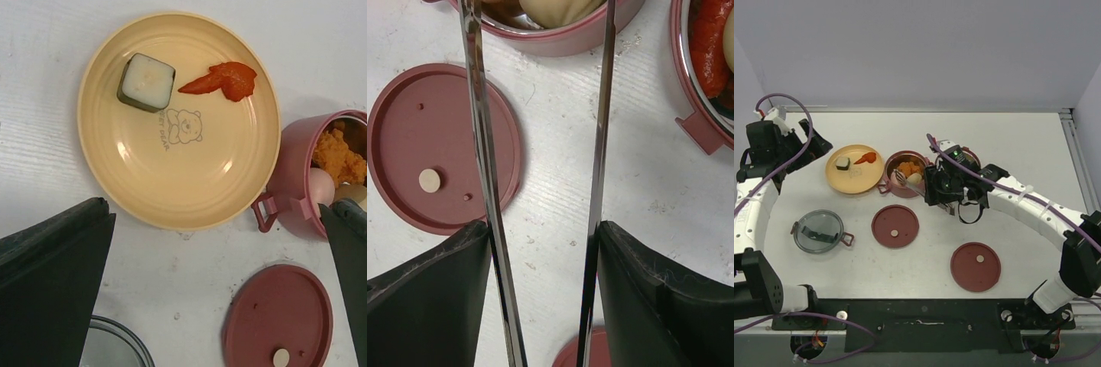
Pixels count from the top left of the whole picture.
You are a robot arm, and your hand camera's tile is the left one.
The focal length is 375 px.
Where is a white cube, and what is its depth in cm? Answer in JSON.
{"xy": [146, 82], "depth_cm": 31.7}
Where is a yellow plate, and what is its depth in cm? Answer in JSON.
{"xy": [170, 169], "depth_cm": 35.2}
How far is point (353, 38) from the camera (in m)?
0.493
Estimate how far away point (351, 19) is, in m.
0.493
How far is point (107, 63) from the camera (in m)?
0.317
